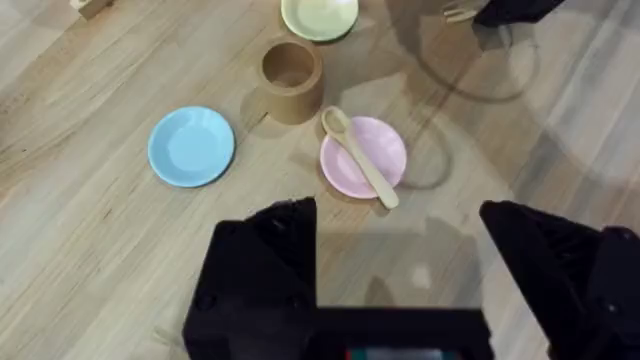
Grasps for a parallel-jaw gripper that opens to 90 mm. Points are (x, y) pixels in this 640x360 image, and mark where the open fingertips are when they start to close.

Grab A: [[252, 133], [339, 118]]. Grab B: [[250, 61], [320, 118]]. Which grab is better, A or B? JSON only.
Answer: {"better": "B", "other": "slips"}

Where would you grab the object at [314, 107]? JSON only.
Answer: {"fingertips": [[247, 89], [333, 78]]}

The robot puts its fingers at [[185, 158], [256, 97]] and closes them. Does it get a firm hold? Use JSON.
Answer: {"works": false, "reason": "slips"}

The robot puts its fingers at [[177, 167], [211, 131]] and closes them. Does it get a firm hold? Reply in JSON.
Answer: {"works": false, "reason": "misses"}

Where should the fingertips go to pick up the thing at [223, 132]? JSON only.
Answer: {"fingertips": [[155, 180], [230, 118]]}

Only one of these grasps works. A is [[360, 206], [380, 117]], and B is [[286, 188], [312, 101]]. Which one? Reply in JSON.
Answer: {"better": "A", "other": "misses"}

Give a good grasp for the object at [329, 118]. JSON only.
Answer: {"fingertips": [[346, 202], [371, 115]]}

